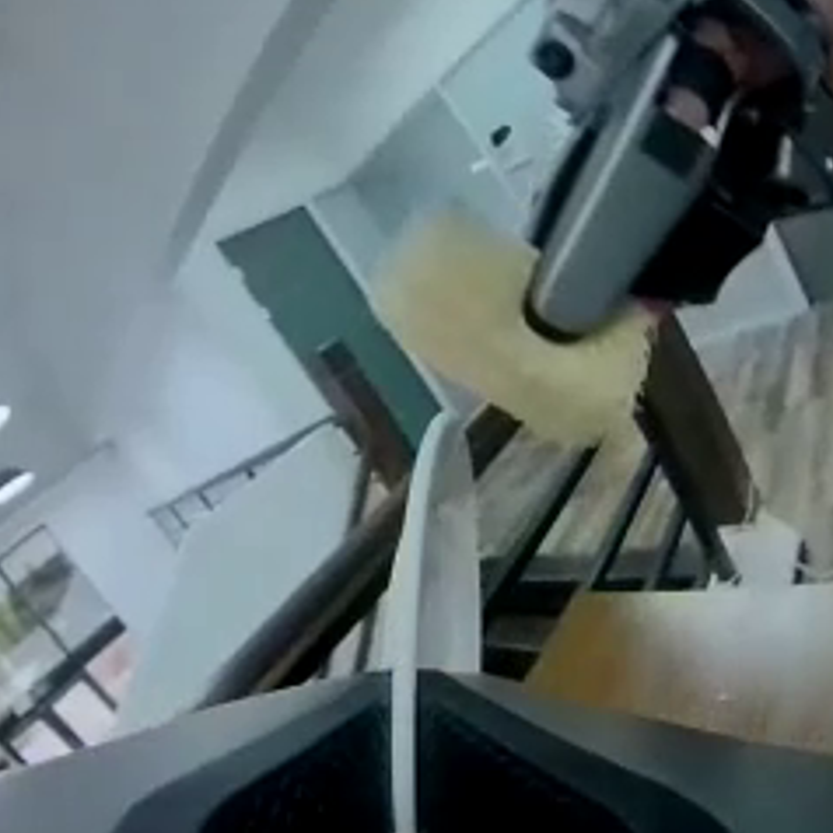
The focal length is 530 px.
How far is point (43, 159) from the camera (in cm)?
268.1
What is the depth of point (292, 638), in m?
0.561
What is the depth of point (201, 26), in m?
1.545
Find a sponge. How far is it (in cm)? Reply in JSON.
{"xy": [453, 285], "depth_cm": 16.7}
